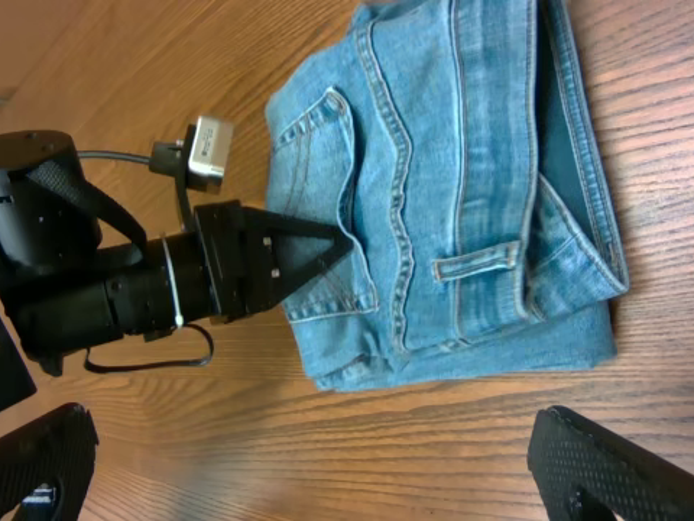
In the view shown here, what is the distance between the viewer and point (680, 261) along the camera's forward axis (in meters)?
0.24

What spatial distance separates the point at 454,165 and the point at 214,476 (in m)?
0.40

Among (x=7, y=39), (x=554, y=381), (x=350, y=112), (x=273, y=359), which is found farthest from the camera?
(x=7, y=39)

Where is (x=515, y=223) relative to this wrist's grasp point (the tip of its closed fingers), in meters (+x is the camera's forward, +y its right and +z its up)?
(0.154, 0.094, 0.053)

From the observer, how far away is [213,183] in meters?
0.30

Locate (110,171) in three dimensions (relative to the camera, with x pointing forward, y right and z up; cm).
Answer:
(60.6, -31.8, 12.0)

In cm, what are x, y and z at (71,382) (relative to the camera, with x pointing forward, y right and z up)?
(70.1, -43.1, -19.2)

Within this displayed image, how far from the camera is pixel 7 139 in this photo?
0.23m

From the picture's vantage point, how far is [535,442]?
0.10 meters

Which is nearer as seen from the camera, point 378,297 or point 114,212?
point 114,212

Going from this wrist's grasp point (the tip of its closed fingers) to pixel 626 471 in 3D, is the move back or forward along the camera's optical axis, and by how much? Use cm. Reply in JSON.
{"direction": "back", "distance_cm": 2.4}

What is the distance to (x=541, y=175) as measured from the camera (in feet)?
0.82

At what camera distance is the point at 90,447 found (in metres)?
0.09

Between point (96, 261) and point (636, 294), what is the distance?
292 mm

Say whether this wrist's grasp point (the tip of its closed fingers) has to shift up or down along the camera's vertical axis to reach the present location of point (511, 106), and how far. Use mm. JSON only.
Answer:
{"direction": "up", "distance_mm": 112}

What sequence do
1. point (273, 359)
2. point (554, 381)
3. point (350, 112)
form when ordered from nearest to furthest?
1. point (554, 381)
2. point (350, 112)
3. point (273, 359)

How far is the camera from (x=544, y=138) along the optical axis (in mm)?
254

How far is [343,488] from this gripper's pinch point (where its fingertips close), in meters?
0.31

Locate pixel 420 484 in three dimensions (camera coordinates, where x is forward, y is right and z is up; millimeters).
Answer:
(327, 50, -154)

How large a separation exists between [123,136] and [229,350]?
1.073 ft

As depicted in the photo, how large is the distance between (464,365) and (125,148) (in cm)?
50.3

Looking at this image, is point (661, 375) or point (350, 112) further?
point (350, 112)

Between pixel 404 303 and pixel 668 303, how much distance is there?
0.13 m

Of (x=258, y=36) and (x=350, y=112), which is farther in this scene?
(x=258, y=36)

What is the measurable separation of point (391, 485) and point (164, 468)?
321mm

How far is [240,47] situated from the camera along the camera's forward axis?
43.6 cm

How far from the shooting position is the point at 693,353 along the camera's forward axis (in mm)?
236
